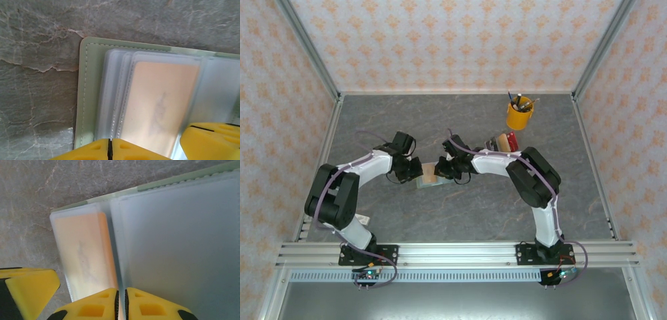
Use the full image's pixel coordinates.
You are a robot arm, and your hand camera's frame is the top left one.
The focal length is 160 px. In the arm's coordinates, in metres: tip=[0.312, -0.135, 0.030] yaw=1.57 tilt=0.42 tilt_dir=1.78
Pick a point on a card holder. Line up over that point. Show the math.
Card holder: at (86, 90)
Going straight down, the gripper lands at: (101, 132)
Offset right in the picture ≈ -0.007 m
Offset up in the picture ≈ 0.029 m
Picture right, in the arm's axes = (cos(yaw), sin(yaw)) = (cos(1.57), sin(1.57)) = (0.001, 1.000)
Picture up, in the arm's axes = (-sin(yaw), cos(yaw)) = (-1.000, 0.001)
Move = offset right × picture right + offset up × picture up = -0.007 × (0.001, 1.000) + 0.029 × (-1.000, 0.001) = (-0.029, -0.007) m
New position = tip + move = (0.312, -0.135) + (-0.029, -0.007) = (0.283, -0.142) m
Distance to move = √((-0.029)² + (-0.007)²) = 0.030 m
Lined up before the move (within 0.02 m)? 0.030 ≥ 0.02, so no
